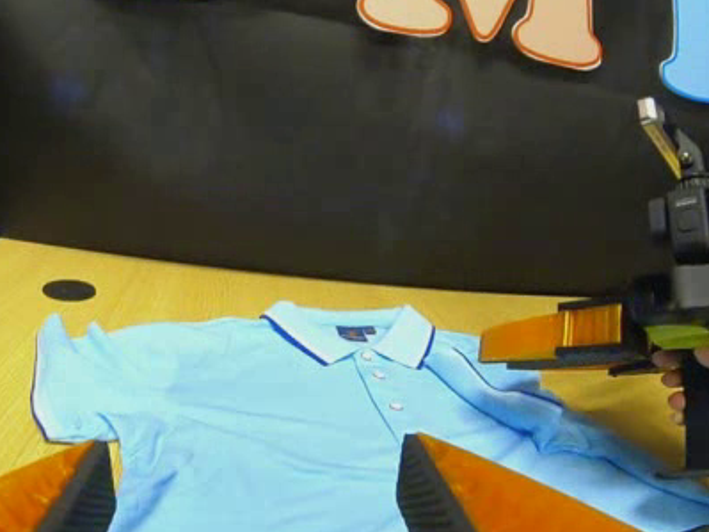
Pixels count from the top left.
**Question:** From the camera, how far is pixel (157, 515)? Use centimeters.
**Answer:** 24.6

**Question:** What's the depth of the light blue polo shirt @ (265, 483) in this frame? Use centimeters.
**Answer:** 29.2

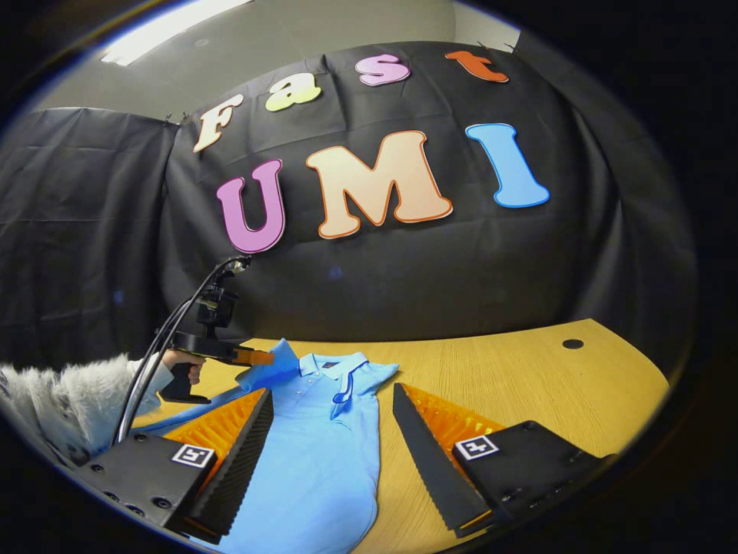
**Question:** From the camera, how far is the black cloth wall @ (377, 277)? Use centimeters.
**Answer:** 65.9

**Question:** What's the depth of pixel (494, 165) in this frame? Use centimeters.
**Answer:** 53.8

